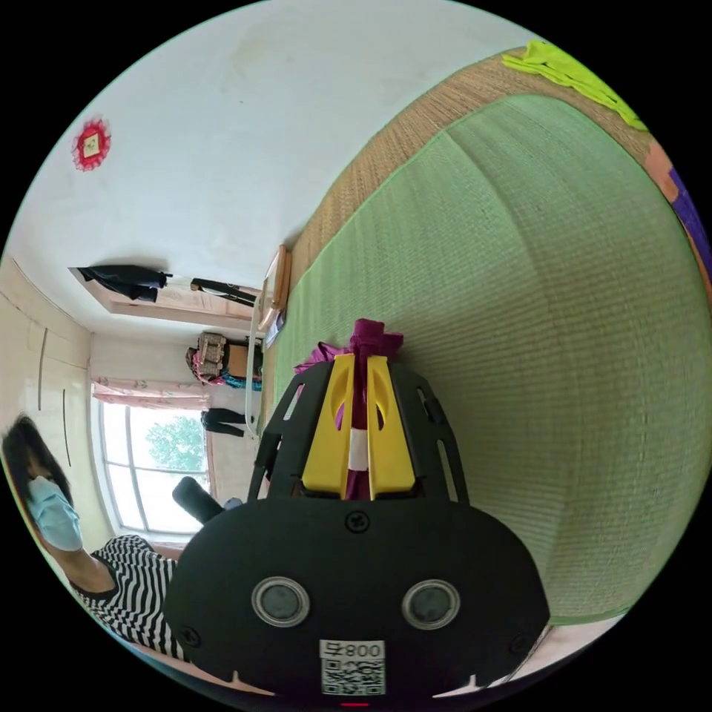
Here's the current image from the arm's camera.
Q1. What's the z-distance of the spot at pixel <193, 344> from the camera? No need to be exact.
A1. 268 cm

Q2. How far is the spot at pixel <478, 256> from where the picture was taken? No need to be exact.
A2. 22 cm

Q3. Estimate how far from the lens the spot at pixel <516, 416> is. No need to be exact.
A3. 18 cm

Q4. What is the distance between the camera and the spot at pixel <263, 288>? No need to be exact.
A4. 125 cm

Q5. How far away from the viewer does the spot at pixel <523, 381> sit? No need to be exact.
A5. 18 cm

